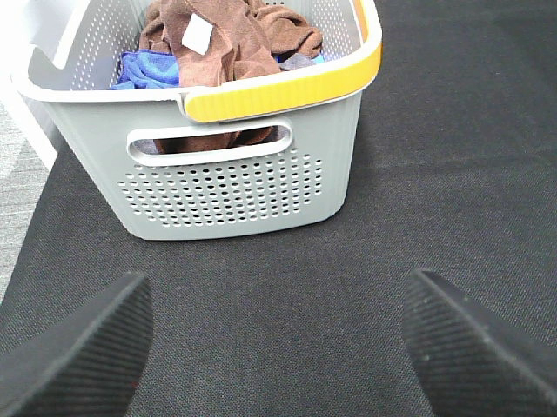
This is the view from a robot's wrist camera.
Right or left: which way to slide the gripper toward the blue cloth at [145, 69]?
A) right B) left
B) left
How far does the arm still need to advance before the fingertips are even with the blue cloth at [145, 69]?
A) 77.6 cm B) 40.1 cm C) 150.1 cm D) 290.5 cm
B) 40.1 cm
